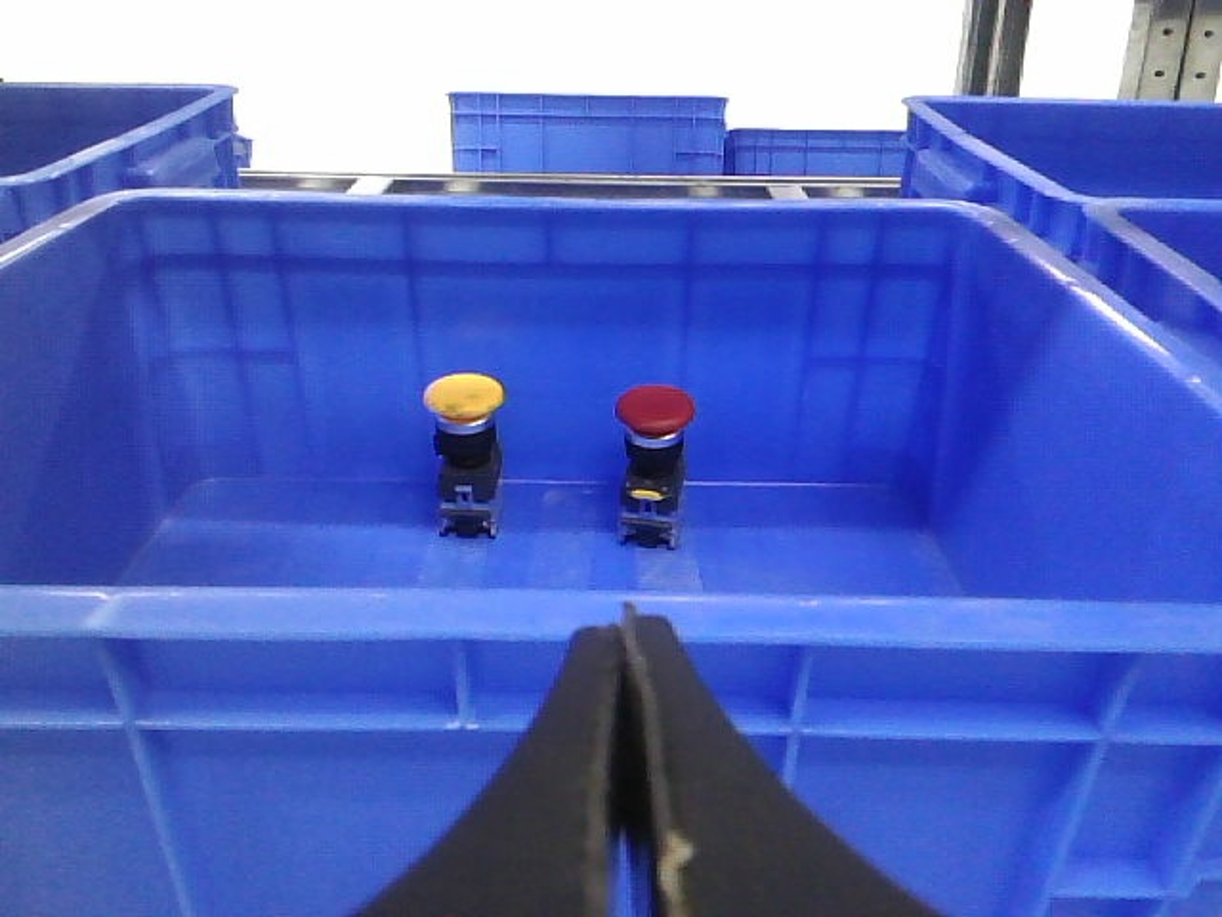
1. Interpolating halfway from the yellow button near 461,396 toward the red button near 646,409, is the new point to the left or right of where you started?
right
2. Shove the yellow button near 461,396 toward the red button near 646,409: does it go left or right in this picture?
right
